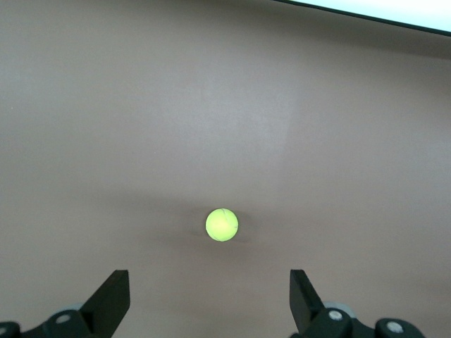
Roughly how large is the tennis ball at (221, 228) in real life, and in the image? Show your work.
Physical size ≈ 6.4 cm
Endpoints: (221, 208), (221, 241)
Size in the image = 241 - 208 = 33 px
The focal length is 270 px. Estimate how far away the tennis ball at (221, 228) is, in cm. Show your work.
Distance = focal length * physical size / size in the image = 270 * 6.4 / 33 = 52.4 cm
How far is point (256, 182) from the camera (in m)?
0.588
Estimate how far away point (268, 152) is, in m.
0.583
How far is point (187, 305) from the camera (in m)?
0.605
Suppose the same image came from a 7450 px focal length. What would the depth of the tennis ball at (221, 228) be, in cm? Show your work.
Distance = focal length * physical size / size in the image = 7450 * 6.4 / 33 = 1444.8 cm
